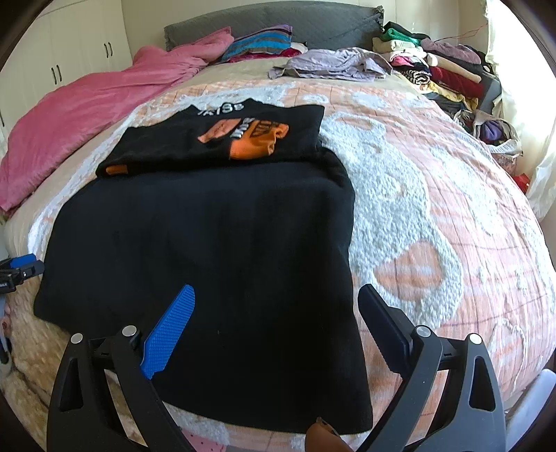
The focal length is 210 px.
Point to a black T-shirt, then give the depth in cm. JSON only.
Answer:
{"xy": [216, 249], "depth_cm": 15.4}

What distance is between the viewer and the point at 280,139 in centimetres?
25.4

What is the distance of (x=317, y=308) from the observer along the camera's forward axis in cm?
12.0

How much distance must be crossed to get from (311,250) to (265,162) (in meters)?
0.133

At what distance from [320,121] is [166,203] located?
23.6 cm

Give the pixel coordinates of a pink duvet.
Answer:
(76, 114)

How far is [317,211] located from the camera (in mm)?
159

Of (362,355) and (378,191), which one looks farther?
(378,191)

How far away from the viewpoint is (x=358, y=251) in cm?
15.6

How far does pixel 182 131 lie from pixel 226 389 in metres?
0.344

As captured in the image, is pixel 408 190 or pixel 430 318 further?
pixel 408 190

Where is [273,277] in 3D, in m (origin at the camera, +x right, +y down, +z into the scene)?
(-0.002, 0.032, 0.136)

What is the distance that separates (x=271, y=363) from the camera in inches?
4.19

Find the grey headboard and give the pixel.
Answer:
(313, 21)

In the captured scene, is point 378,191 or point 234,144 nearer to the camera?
point 378,191

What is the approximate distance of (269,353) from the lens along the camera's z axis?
0.110m

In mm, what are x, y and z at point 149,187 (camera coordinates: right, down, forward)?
(-150, -48, 216)

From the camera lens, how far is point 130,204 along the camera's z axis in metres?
0.200

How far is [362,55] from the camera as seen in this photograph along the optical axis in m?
0.604

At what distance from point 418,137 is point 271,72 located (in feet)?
2.225
